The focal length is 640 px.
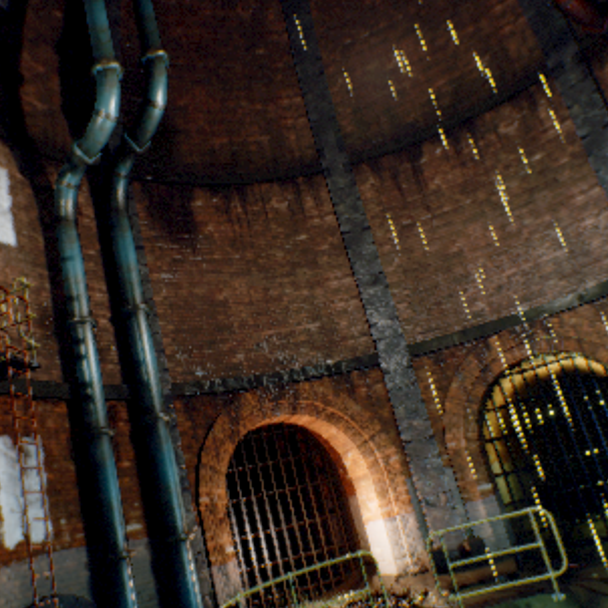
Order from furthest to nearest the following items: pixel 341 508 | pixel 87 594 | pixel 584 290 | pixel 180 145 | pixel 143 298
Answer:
pixel 341 508 > pixel 180 145 > pixel 584 290 > pixel 143 298 > pixel 87 594

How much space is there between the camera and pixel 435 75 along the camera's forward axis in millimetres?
16047

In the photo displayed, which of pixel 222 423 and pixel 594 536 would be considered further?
pixel 594 536

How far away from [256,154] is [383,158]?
311cm

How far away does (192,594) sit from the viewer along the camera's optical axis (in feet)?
34.7

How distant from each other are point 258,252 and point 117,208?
3.52 metres

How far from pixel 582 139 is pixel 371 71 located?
5391 millimetres

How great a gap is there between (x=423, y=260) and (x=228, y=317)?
473 cm

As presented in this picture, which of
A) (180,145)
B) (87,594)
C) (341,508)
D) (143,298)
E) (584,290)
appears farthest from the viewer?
(341,508)

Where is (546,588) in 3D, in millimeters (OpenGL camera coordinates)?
(3791, -4526, -10332)

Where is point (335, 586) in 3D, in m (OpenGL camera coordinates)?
(0.69, -6.81, -15.32)

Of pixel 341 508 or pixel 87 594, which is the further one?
pixel 341 508

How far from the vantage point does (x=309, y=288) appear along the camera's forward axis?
1498 centimetres

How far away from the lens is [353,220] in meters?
15.4

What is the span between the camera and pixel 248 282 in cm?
1462

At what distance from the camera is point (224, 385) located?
13.2 metres

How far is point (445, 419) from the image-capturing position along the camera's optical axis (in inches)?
549

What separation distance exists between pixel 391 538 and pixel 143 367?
6227mm

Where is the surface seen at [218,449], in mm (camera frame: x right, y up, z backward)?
(-1738, -2910, -12578)

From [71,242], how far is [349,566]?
1021 cm

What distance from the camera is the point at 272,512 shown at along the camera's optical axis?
21.4 metres

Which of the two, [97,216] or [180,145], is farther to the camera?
[180,145]

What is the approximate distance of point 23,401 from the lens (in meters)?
9.93
